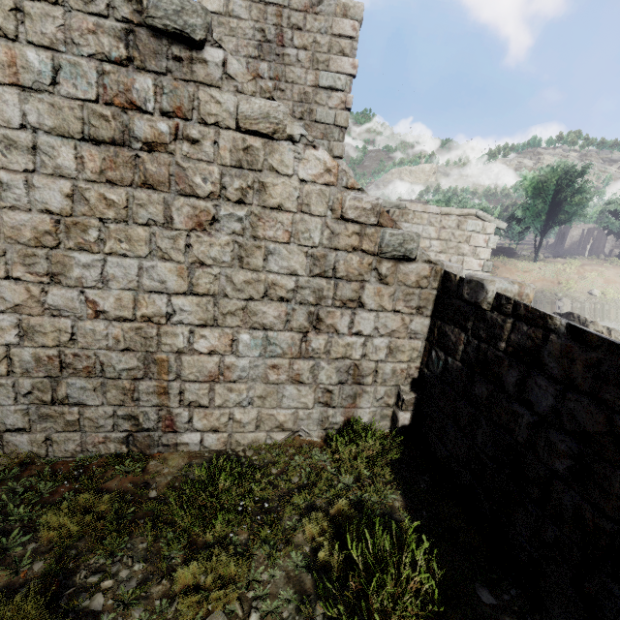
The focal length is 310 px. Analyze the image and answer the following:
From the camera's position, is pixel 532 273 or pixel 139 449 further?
pixel 532 273

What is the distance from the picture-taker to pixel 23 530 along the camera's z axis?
3.83 meters

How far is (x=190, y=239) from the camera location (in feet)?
14.8

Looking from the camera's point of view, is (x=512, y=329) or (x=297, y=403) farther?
(x=297, y=403)

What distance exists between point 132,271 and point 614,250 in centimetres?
6812

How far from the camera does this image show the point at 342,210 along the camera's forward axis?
487 centimetres

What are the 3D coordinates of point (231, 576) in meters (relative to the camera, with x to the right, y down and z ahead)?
(-0.86, 2.91, 3.38)

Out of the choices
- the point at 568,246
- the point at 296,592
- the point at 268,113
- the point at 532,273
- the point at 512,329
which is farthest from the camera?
the point at 568,246

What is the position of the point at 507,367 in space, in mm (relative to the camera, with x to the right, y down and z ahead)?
(2564, 750, 4031)

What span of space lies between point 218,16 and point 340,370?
9.47 metres

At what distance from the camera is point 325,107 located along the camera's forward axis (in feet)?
28.3

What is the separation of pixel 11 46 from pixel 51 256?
243 cm

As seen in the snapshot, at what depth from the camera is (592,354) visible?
3.08m

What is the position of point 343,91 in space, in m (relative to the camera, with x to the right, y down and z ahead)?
(0.92, -6.03, 8.55)

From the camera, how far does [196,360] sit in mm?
4957

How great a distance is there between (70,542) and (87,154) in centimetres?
477

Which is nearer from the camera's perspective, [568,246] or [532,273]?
[532,273]

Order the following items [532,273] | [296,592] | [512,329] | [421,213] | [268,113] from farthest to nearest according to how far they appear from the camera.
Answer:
[532,273]
[421,213]
[268,113]
[512,329]
[296,592]

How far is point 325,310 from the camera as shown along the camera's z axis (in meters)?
5.23

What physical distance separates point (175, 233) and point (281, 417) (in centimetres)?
350

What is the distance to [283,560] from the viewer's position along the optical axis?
3.65 m

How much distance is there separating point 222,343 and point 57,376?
243 cm

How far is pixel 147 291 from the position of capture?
15.0 feet
